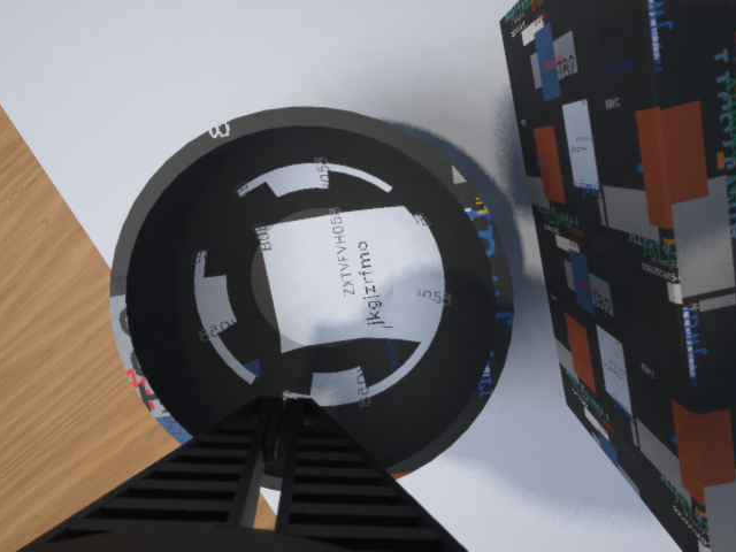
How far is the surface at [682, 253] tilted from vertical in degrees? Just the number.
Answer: 89
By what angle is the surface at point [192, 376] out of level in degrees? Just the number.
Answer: 70
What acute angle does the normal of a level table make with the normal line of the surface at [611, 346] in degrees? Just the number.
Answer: 90
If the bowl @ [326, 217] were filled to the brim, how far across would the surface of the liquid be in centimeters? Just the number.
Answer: 10.5
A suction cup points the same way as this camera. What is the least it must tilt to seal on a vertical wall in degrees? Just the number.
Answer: 76
